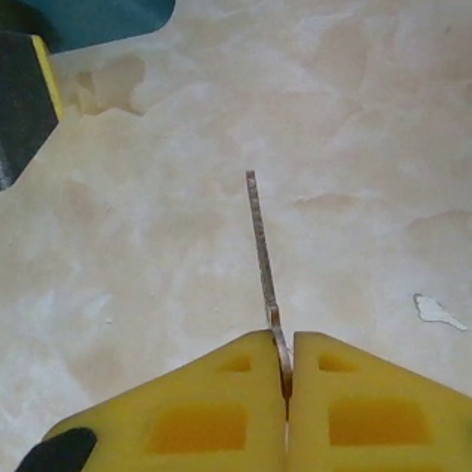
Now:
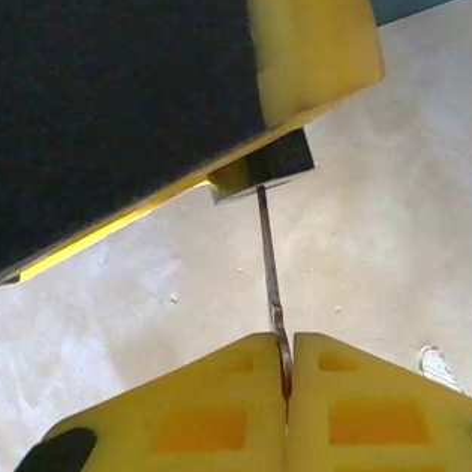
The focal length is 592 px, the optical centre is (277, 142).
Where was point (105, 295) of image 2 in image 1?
[58, 328]
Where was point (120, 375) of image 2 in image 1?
[79, 381]
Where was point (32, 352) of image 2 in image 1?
[7, 379]
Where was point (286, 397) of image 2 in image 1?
on the gripper
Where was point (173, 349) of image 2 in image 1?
[114, 357]
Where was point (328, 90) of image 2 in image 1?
moved
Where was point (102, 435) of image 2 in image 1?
on the gripper
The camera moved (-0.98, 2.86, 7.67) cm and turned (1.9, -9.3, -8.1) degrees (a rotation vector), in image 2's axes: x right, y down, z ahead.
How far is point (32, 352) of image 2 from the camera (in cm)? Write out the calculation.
In image 1: (7, 379)
Lens distortion: small
Corrected for the turn = (7, 379) rotated by (-1.9, 9.3, 8.1) degrees = (83, 355)
Disparity in x = 83 - 32 = 51 px
Pixels from centre = 83 - 277 = -194 px
Depth = (focal length * move right - pixels from centre * move ahead) / disparity = (592 * (-0.98) - (-194) * 7.67) / 51 = (-580.16 - (-1487.98)) / 51 = 907.82 / 51 = 17.8 cm
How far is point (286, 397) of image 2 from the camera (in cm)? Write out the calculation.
In image 1: it moves with the camera, so can't triangulate
Estimated depth ~ 7.1 cm
